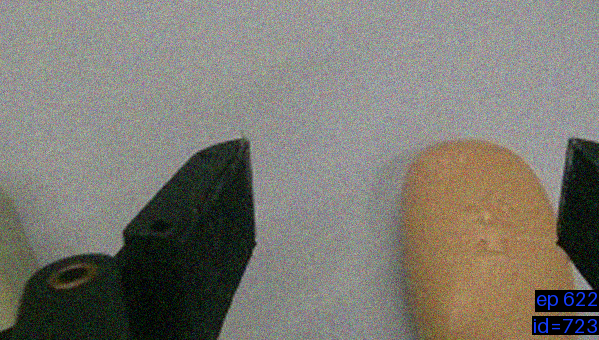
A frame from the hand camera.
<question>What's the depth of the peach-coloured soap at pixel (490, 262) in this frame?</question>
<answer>Estimated at 152 millimetres.</answer>
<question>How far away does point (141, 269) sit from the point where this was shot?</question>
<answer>The camera is 71 millimetres from point (141, 269).</answer>
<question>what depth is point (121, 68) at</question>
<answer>Maybe 234 millimetres.</answer>
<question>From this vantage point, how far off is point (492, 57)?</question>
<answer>Around 235 millimetres.</answer>
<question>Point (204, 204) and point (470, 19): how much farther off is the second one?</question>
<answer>Around 173 millimetres, I think.</answer>
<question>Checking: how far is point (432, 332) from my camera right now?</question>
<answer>It's about 150 millimetres away.</answer>
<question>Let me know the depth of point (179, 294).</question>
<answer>It's about 71 millimetres away.</answer>
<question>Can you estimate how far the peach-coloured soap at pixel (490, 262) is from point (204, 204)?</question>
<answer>They're about 109 millimetres apart.</answer>
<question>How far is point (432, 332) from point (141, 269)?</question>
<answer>roughly 107 millimetres</answer>
